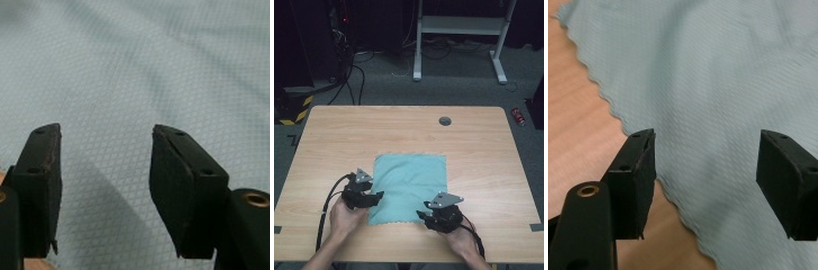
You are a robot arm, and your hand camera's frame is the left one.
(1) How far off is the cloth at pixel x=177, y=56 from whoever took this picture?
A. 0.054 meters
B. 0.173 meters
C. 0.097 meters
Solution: B. 0.173 meters
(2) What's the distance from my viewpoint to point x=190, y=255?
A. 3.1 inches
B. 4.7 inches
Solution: A. 3.1 inches
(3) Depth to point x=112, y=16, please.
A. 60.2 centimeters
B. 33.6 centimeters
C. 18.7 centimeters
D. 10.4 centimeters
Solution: C. 18.7 centimeters
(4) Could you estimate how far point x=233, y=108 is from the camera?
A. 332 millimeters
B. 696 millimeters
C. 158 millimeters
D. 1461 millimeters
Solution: C. 158 millimeters
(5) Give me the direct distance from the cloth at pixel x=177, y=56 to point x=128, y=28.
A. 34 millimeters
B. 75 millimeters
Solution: A. 34 millimeters
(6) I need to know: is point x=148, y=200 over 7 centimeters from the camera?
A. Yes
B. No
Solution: A. Yes
